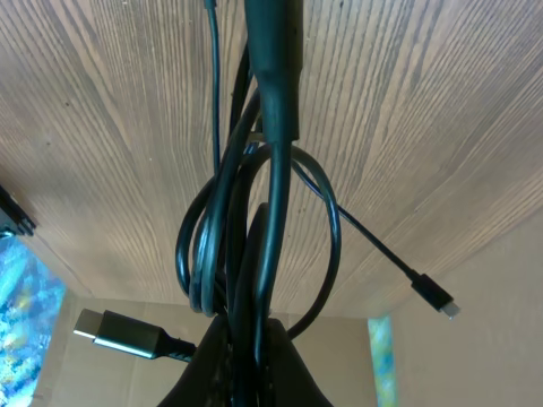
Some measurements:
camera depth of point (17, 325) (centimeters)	90.0
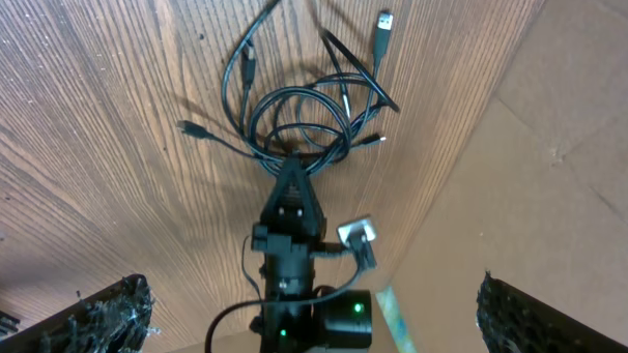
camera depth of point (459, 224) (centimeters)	59.4
